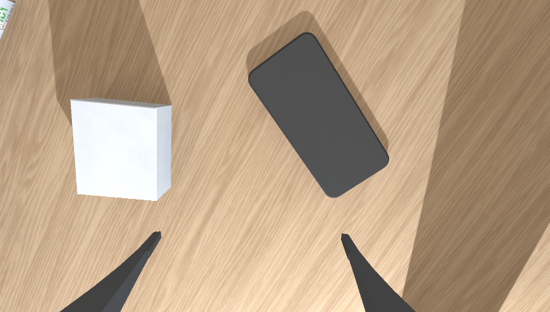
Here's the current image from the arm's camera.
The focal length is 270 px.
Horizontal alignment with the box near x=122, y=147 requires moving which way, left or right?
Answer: Left
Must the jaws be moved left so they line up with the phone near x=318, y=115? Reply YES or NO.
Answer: NO
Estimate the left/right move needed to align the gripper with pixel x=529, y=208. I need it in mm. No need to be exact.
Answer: 277 mm to the right
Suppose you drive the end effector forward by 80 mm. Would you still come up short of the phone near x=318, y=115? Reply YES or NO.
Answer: YES
